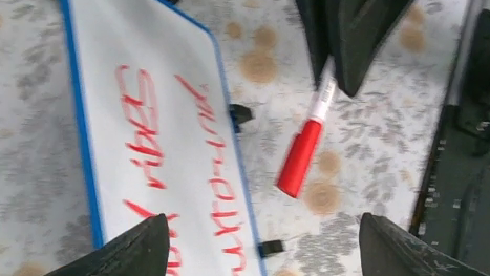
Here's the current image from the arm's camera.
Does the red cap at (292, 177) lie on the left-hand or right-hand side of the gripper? Right
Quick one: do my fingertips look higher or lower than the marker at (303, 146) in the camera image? Lower
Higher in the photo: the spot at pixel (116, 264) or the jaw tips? The jaw tips
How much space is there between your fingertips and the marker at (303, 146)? Roughly 8.7 centimetres
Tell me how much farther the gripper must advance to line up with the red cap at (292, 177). Roughly 5.8 centimetres
